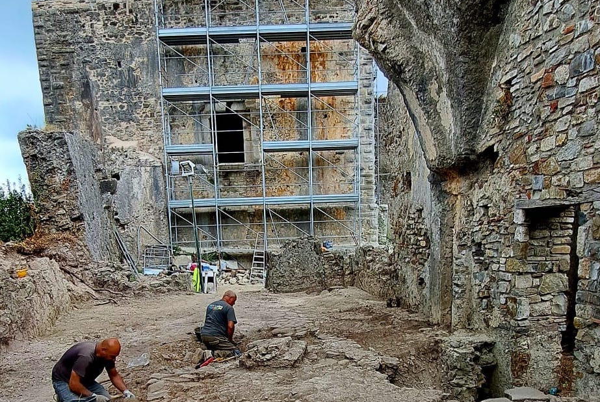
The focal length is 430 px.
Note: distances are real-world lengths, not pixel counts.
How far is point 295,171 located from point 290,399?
12.1 meters

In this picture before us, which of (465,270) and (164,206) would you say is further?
(164,206)

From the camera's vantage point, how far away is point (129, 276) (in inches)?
437

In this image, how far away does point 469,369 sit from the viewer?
15.8 feet

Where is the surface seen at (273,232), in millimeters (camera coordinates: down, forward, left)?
(1165, 15610, 971)

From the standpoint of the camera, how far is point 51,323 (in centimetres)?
754

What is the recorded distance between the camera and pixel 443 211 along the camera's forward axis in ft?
20.8

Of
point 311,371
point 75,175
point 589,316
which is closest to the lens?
point 589,316

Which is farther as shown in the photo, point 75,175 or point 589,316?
point 75,175

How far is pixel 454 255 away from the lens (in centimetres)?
614

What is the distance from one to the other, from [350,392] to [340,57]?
13.6 meters

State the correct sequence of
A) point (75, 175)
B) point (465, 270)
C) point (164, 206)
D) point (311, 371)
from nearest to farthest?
point (311, 371) < point (465, 270) < point (75, 175) < point (164, 206)

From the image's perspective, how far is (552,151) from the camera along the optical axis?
13.7ft

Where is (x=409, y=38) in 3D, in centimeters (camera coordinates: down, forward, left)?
(-223, 618, -151)

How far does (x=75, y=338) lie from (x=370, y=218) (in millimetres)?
10758

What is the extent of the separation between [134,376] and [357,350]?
2.77 m

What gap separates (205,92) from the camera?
15225mm

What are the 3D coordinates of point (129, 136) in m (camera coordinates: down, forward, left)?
(-2.26, 15.63, 6.11)

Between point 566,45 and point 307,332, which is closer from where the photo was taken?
point 566,45

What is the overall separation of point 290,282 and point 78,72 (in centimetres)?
1102

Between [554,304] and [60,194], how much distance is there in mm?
9562

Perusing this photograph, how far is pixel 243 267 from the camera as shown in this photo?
50.6 ft

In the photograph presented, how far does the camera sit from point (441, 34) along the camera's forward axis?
551 centimetres
